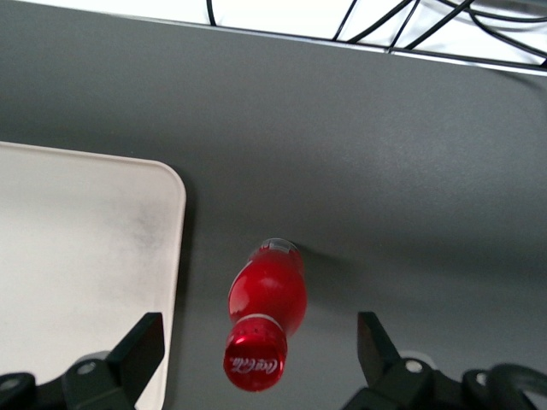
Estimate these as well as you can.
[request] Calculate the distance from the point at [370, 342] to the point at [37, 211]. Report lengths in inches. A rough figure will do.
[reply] 14
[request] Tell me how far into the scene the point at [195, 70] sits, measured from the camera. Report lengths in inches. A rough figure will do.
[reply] 12
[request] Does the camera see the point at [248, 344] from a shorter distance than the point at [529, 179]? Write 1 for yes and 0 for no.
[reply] 1
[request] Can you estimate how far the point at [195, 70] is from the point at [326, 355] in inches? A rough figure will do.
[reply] 12
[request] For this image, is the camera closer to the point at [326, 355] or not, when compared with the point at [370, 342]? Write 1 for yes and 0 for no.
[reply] 0
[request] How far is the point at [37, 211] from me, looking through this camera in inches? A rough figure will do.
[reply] 13
